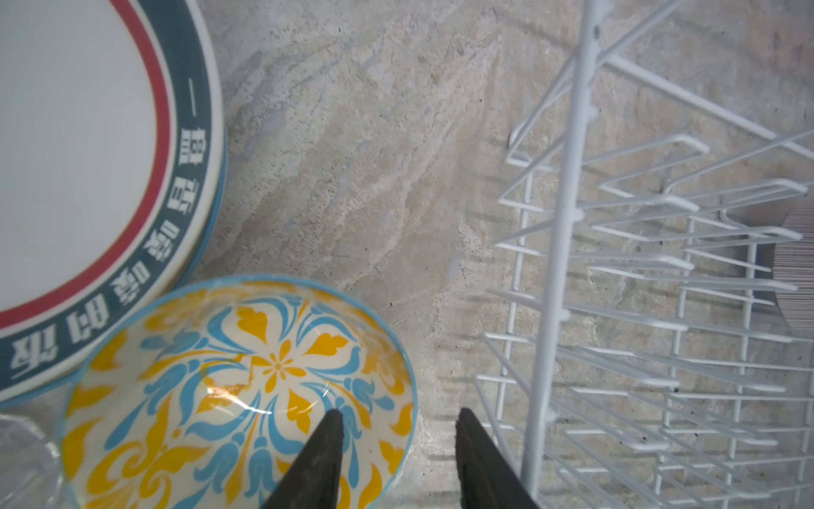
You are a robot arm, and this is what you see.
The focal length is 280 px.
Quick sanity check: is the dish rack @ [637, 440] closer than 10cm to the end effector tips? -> no
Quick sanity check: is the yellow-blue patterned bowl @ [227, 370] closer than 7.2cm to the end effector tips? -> no
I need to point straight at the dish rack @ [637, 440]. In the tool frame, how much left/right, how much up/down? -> right: 20.1cm, then down: 14.4cm
